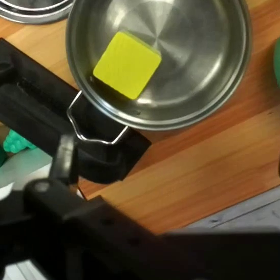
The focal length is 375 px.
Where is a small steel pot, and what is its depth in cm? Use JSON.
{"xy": [199, 42], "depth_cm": 24.5}
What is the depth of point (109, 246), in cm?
8.1
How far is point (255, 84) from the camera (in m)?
0.26
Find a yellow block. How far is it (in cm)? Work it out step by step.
Location: (127, 65)
Edges: (112, 88), (142, 41)
Apparent size = √((142 − 112)² + (88 − 41)²) = 56 px
True size ≈ 3.4 cm
Depth = focal length × true size / apparent size = 375 × 3.4 / 56 = 22.8 cm
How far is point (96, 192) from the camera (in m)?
0.29
